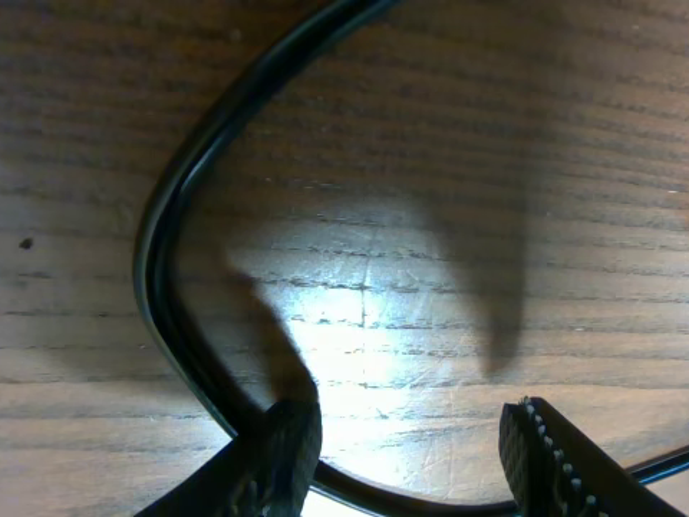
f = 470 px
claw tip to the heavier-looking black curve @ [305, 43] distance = 7.2cm
